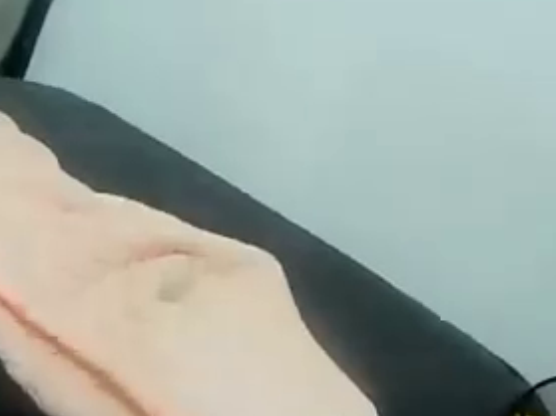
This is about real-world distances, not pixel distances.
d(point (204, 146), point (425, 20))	47 centimeters
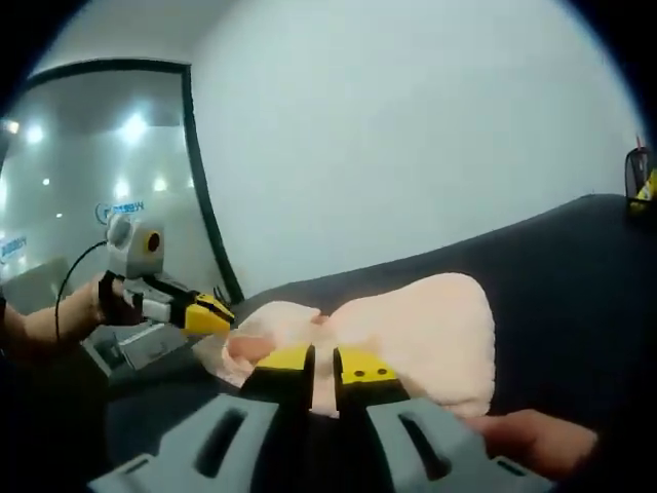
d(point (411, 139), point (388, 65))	23 centimeters
